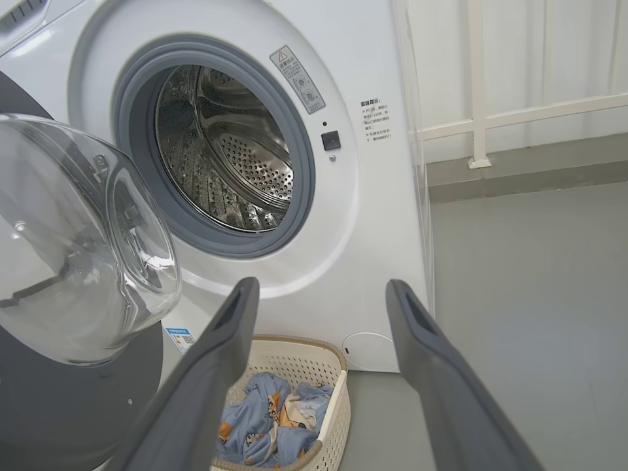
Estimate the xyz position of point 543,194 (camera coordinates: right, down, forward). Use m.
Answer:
(0.734, -0.130, 1.015)

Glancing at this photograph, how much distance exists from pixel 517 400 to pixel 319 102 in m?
0.54

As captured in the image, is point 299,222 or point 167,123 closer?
point 299,222

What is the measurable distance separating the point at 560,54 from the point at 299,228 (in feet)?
3.25

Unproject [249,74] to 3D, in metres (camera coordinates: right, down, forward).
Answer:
(-0.078, -0.194, 0.384)

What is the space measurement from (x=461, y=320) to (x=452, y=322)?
19 mm

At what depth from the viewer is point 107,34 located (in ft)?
1.33

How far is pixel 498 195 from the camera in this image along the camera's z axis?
1064 millimetres

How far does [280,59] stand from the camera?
0.37m

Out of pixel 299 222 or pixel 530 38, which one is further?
pixel 530 38

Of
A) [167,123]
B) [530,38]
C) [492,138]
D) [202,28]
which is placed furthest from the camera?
[492,138]

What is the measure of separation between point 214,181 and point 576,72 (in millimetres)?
1084

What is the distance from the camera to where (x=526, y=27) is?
0.89 m

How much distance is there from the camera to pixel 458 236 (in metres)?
0.95

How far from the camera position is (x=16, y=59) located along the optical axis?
44.4cm

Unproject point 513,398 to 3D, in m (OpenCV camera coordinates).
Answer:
(0.320, 0.262, 0.506)

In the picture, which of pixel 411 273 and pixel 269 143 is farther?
pixel 269 143

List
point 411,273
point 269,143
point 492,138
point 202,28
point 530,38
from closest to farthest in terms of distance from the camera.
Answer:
point 202,28, point 411,273, point 269,143, point 530,38, point 492,138

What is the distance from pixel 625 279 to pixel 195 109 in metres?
1.00

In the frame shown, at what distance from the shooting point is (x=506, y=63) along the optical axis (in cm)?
95.0

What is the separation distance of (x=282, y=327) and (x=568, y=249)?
0.71 metres

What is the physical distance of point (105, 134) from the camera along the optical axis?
0.49 metres

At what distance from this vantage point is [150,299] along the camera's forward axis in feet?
1.08
